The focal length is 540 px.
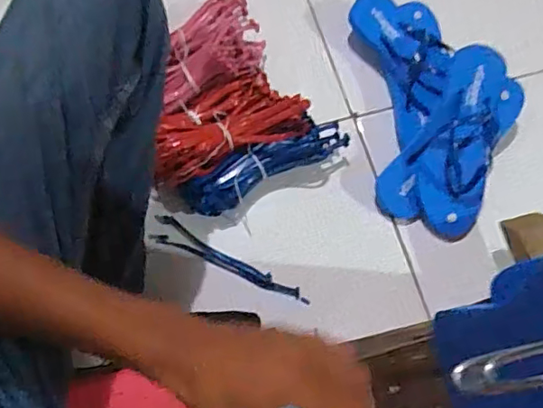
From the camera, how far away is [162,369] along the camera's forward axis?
0.35 metres

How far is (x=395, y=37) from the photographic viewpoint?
0.76 m

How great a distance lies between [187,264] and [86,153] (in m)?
0.29

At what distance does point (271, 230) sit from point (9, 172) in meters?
0.36

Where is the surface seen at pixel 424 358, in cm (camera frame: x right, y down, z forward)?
(14.3, 14.4, 50.1)

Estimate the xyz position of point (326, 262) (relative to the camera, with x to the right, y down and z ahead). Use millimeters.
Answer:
(71, 75, 697)

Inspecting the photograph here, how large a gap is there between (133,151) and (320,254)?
12.37 inches

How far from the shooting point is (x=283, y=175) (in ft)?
2.37

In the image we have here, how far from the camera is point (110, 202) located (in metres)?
0.46

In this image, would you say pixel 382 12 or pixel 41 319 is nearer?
pixel 41 319

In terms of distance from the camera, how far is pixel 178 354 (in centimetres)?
35.5

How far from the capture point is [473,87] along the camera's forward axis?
70.0cm

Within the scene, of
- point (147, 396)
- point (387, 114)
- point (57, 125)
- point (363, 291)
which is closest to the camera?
point (57, 125)

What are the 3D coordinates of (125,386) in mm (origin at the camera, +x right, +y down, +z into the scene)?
(-147, 185, 542)

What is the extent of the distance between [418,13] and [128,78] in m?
0.52

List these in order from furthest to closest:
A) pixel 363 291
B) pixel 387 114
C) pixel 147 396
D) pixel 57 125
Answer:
pixel 387 114, pixel 363 291, pixel 147 396, pixel 57 125

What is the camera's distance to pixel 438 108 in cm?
71.9

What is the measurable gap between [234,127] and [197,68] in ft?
0.33

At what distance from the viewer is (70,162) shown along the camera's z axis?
0.43m

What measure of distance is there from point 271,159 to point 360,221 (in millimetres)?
146

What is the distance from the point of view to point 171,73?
710 mm
